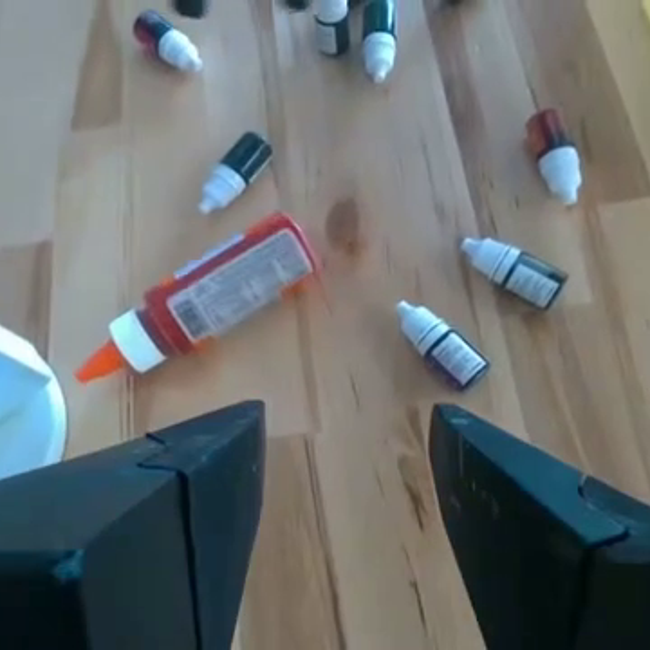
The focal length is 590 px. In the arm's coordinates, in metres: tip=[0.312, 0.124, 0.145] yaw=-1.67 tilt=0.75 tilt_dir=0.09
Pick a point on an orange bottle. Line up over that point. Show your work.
Orange bottle: at (230, 282)
Where the gripper would land: (389, 499)
Error right in the picture ≈ -0.066 m
Error up in the picture ≈ 0.093 m
Picture right, in the arm's axes = (cos(yaw), sin(yaw)) = (cos(-1.67), sin(-1.67)) = (-0.099, -0.995)
Picture up, in the arm's axes = (-sin(yaw), cos(yaw)) = (0.995, -0.099)
Move = error right × picture right + error up × picture up = -0.066 × (-0.099, -0.995) + 0.093 × (0.995, -0.099) = (0.099, 0.056) m
Goal = tip + move = (0.312, 0.124) + (0.099, 0.056) = (0.411, 0.180) m
Length of the move = √(0.099² + 0.056²) = 0.114 m
Lined up already (within 0.02 m)? 0.114 ≥ 0.02, so no
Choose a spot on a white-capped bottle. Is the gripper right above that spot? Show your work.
White-capped bottle: at (531, 278)
Where the gripper would land: (389, 499)
Error right in the picture ≈ 0.068 m
Error up in the picture ≈ 0.091 m
Picture right, in the arm's axes = (cos(yaw), sin(yaw)) = (cos(-1.67), sin(-1.67)) = (-0.099, -0.995)
Picture up, in the arm's axes = (-sin(yaw), cos(yaw)) = (0.995, -0.099)
Move = error right × picture right + error up × picture up = 0.068 × (-0.099, -0.995) + 0.091 × (0.995, -0.099) = (0.084, -0.077) m
Goal = tip + move = (0.312, 0.124) + (0.084, -0.077) = (0.396, 0.047) m
Length of the move = √(0.084² + (-0.077)²) = 0.114 m
Lined up (within 0.02 m)? 0.114 ≥ 0.02, so no
